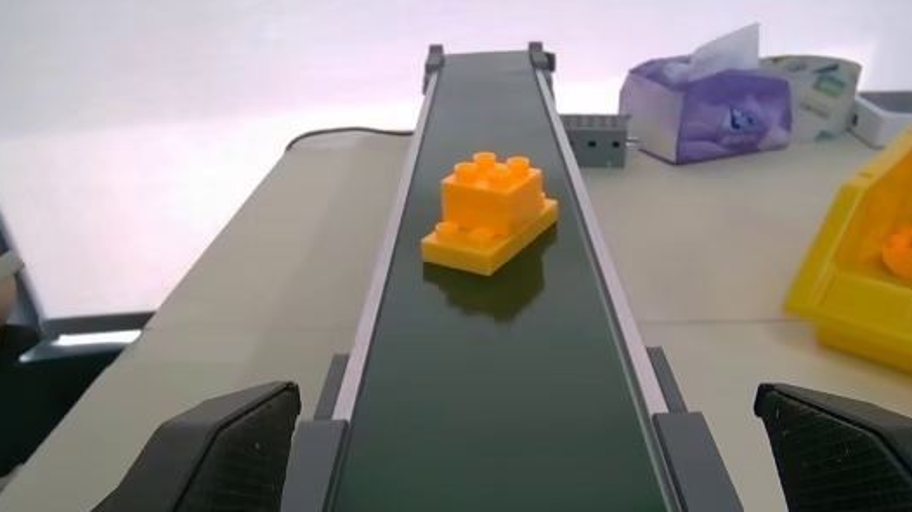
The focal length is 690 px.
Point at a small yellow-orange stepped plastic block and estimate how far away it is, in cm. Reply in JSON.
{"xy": [498, 210], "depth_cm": 25.8}
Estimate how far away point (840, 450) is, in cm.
8.3
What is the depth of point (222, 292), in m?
0.415
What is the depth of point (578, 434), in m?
0.176
